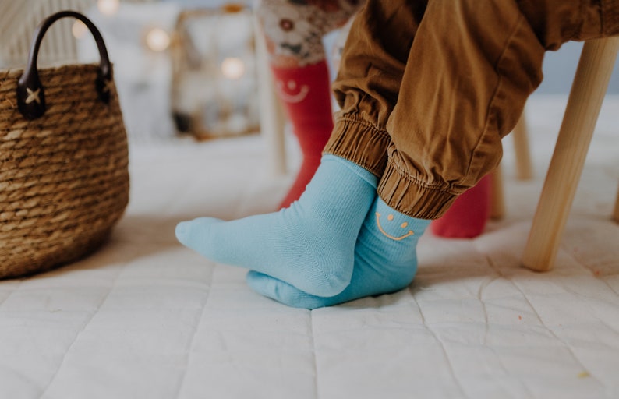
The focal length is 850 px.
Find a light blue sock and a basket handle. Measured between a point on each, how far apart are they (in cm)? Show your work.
Light blue sock: at (296, 231), depth ≈ 76.4 cm
Basket handle: at (32, 75), depth ≈ 79.9 cm
Offset across the image ≈ 29.0 cm
Depth offset = 79.9 − 76.4 = 3.5 cm
Total distance = √(offset across the image² + depth offset²) = √(29.0² + 3.5²) = 29.2 cm
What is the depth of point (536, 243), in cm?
83.9
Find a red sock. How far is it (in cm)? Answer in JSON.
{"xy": [305, 117], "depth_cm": 104.0}
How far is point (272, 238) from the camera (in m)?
0.772
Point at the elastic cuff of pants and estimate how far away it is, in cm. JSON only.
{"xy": [413, 195], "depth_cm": 72.7}
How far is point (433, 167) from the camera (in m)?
0.696
